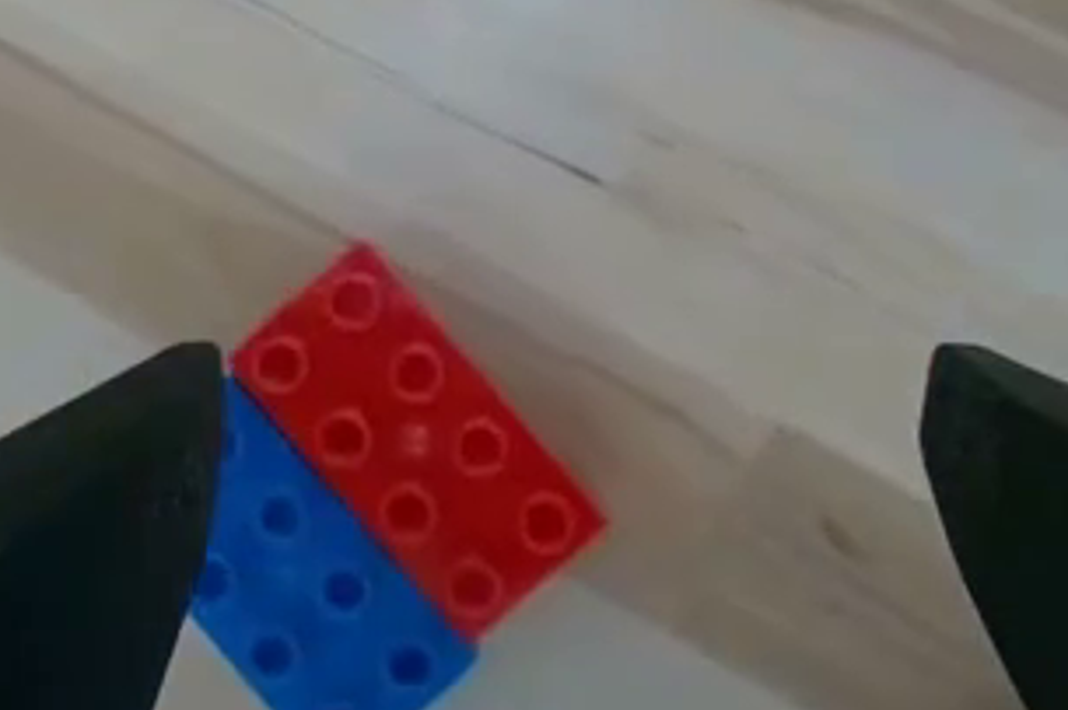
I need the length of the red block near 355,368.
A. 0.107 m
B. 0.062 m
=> B.
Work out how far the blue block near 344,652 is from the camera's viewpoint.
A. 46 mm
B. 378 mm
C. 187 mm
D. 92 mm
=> C.
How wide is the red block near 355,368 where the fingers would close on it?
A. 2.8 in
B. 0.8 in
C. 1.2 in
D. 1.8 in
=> C.
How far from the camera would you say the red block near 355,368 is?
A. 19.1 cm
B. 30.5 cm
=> A.
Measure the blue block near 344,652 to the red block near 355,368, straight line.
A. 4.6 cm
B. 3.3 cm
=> A.
